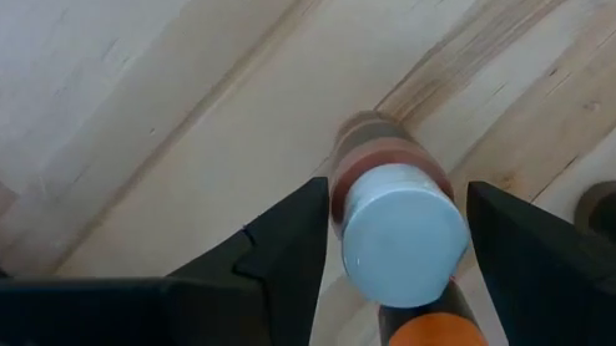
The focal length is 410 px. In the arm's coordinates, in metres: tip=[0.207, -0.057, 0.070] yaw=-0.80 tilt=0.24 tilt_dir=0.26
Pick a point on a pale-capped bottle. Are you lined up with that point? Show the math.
Pale-capped bottle: pixel (389, 223)
Spot straight below the gripper: (400, 195)
Error right in the picture ≈ -0.008 m
Error up in the picture ≈ 0.003 m
Picture right, in the arm's axes = (cos(yaw), sin(yaw)) = (cos(-0.80), sin(-0.80)) = (0.697, -0.717)
Picture up, in the arm's axes = (-sin(yaw), cos(yaw)) = (0.717, 0.697)
Move = error right · picture right + error up · picture up = -0.008 · (0.697, -0.717) + 0.003 · (0.717, 0.697) = (-0.003, 0.008) m
New position = tip + move = (0.207, -0.057) + (-0.003, 0.008) = (0.204, -0.049) m
Length of the move = √((-0.003)² + 0.008²) = 0.009 m
Lined up (within 0.02 m)? 0.009 < 0.02, so yes
